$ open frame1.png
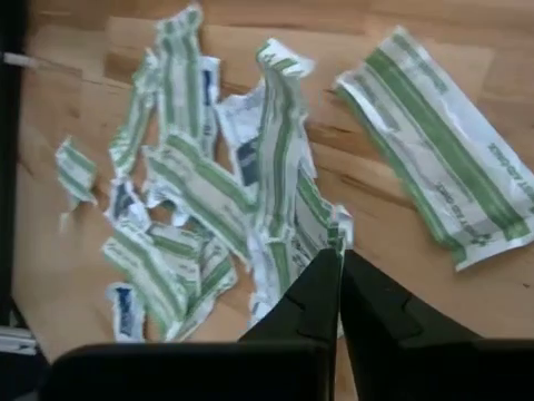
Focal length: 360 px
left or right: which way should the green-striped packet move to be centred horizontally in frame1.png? left
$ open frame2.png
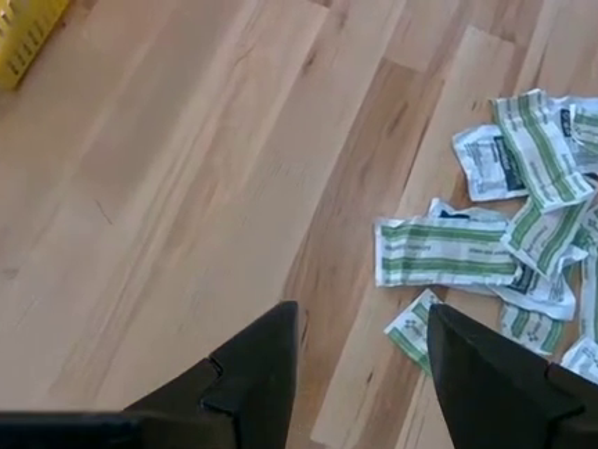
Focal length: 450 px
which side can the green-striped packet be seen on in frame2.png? right
